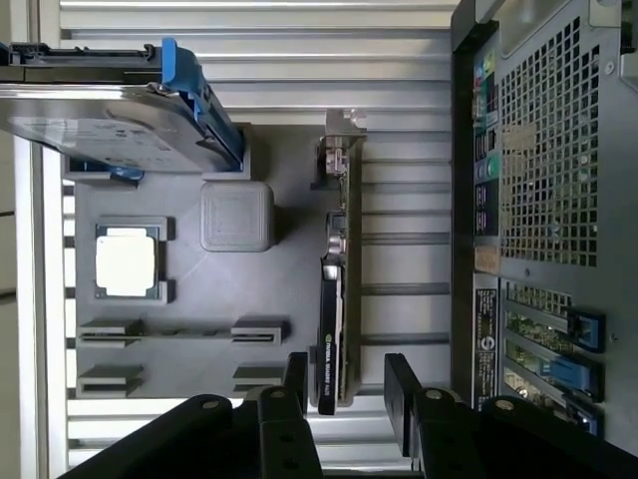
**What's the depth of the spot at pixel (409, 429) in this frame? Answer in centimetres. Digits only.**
11.9

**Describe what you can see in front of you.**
A grey holder carrying computer parts, including a processor chip, a hard drive in a blue-edged caddy and an upright expansion card, sits on a ribbed metal surface. To the right is a metal computer case with a perforated panel and ports. The black fingers of my gripper are at the bottom of the view.

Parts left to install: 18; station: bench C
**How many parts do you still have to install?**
I still have 18 parts to install.

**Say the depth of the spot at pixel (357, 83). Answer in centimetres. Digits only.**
30.3

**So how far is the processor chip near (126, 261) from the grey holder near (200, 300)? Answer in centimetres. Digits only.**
6.0

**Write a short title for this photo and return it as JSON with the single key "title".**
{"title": "Robot Gripper Over Computer Parts Beside a PC Case"}

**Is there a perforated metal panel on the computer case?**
Yes, there is.

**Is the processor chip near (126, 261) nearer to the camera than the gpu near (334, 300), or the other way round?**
gpu

